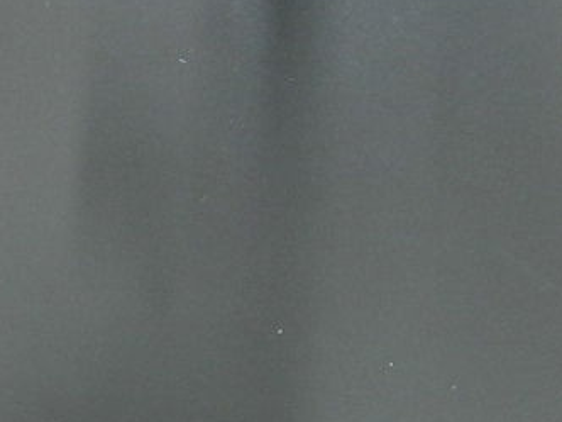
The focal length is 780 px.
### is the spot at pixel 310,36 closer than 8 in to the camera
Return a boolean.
false

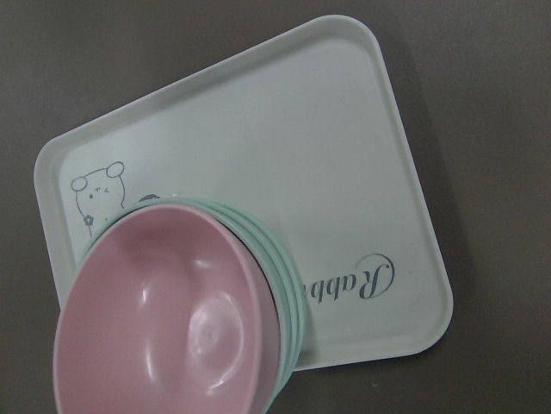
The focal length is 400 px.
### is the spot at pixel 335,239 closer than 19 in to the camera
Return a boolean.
true

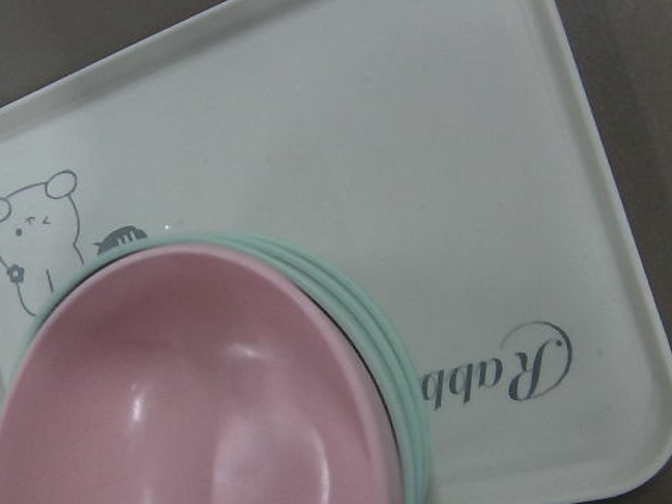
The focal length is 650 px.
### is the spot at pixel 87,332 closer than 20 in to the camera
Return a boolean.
true

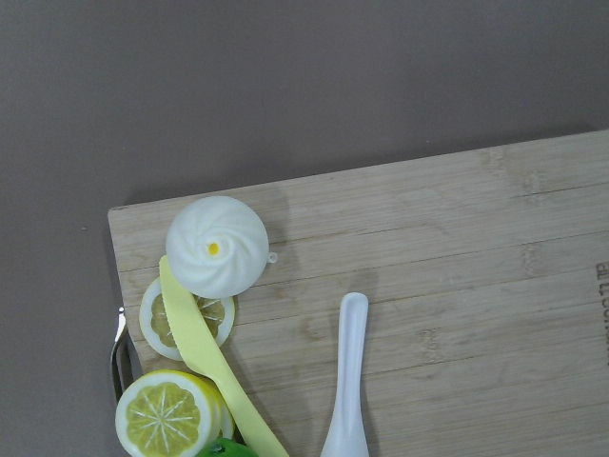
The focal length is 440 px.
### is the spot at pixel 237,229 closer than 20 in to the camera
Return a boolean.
true

